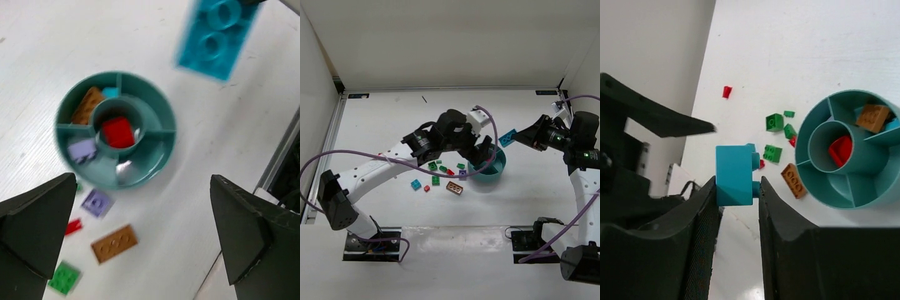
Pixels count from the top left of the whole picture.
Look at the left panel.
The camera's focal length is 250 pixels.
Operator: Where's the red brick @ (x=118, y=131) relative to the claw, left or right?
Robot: left
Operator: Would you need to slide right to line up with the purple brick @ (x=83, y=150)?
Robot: No
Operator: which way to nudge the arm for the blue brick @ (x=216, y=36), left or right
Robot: right
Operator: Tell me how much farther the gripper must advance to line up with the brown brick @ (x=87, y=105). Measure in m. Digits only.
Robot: 0.178
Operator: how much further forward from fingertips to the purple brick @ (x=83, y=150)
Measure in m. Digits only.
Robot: 0.124
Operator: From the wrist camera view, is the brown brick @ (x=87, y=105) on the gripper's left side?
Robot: Yes
